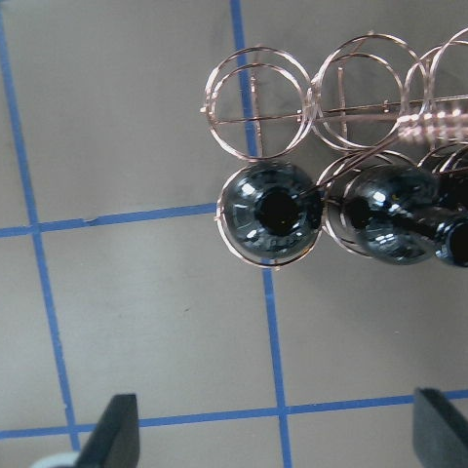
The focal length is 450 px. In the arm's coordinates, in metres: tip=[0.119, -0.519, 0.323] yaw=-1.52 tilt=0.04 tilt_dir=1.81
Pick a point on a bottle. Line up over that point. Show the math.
Bottle: at (383, 194)
Going straight down, the gripper lands at: (263, 257)
Offset right in the image ≈ 0.082 m
Offset up in the image ≈ 0.069 m
Image right, in the arm's axes = (cos(yaw), sin(yaw)) = (cos(-1.52), sin(-1.52)) = (0.051, -0.999)
Image up, in the arm's axes = (-sin(yaw), cos(yaw)) = (0.999, 0.051)
Move = offset right × image right + offset up × image up = 0.082 × (0.051, -0.999) + 0.069 × (0.999, 0.051) = (0.073, -0.078) m
Goal = tip + move = (0.119, -0.519) + (0.073, -0.078) = (0.192, -0.597) m
Length of the move = √(0.073² + (-0.078)²) = 0.107 m
Lined up before the move (within 0.02 m)? 0.107 ≥ 0.02, so no
